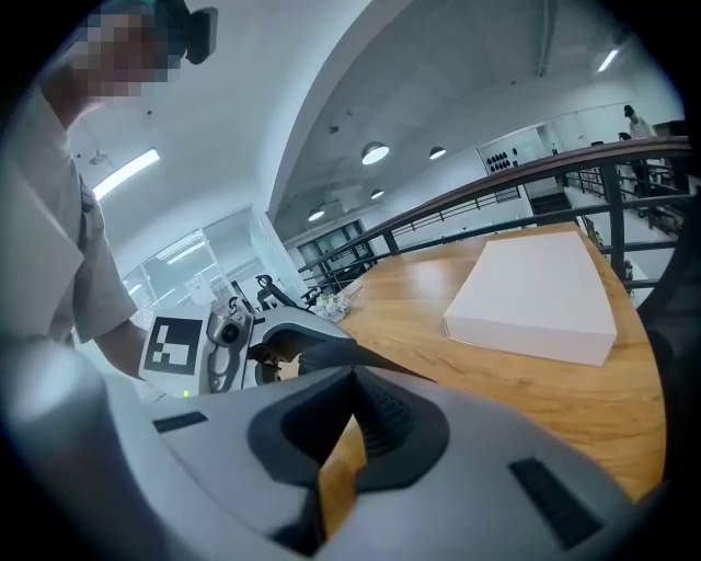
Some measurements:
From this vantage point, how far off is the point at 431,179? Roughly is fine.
4.4 m

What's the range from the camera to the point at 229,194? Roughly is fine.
2.1 m

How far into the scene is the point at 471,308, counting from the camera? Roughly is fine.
0.2 m

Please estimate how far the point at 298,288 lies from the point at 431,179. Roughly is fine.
5.0 m

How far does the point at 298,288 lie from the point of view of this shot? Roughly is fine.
2.7 m

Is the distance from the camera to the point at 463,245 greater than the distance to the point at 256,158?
nope

